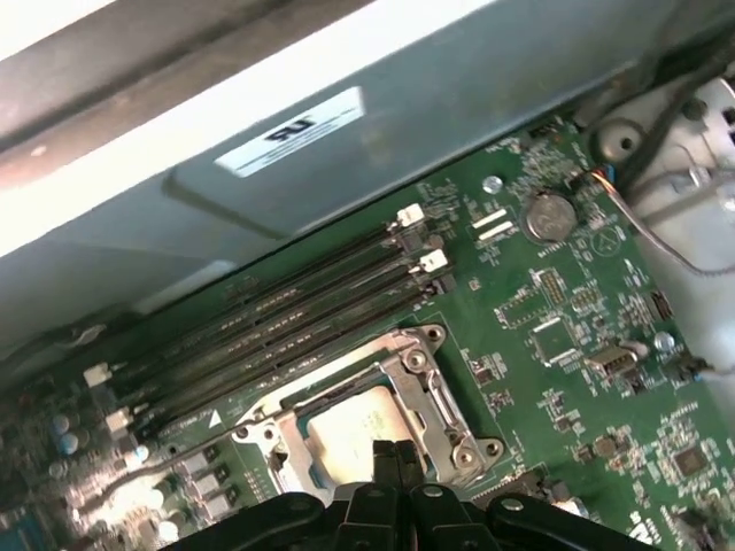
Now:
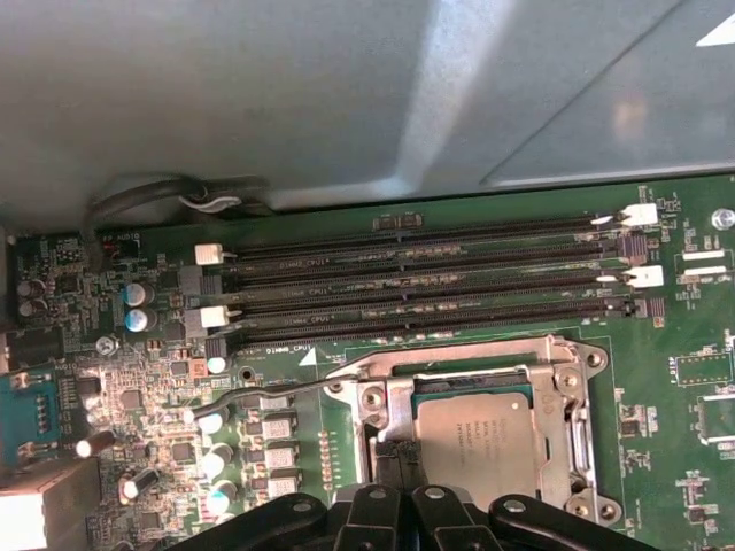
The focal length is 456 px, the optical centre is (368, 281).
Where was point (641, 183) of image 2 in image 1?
[419, 181]
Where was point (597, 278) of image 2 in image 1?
[409, 271]
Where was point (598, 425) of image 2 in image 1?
[460, 384]
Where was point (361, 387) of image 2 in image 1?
[259, 426]
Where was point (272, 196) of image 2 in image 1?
[138, 307]
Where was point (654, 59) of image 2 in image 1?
[230, 188]
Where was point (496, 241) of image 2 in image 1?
[320, 273]
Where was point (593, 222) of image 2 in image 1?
[388, 229]
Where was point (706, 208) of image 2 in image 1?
[477, 180]
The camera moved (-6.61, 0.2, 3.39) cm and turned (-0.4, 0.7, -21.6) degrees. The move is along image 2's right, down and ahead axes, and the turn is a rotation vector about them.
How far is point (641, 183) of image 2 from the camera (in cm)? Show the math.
In image 1: (419, 181)
Lens distortion: small
Without the rotation = (419, 181) rotated by (0.4, -0.7, 21.6) degrees = (447, 203)
Disparity in x = 447 - 641 = -194 px
Pixels from centre = 447 - 368 = 79 px
Depth = (focal length * move right - pixels from centre * move ahead) / disparity = (456 * (-6.61) - 79 * 3.39) / (-194) = (-3014.16 - 267.81) / (-194) = -3281.97 / (-194) = 16.9 cm
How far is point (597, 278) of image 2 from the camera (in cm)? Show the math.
In image 1: (409, 271)
Lens distortion: small
Without the rotation = (409, 271) rotated by (0.4, -0.7, 21.6) degrees = (405, 283)
Disparity in x = 405 - 597 = -192 px
Pixels from centre = 405 - 368 = 37 px
Depth = (focal length * move right - pixels from centre * move ahead) / disparity = (456 * (-6.61) - 37 * 3.39) / (-192) = (-3014.16 - 125.43) / (-192) = -3139.59 / (-192) = 16.4 cm
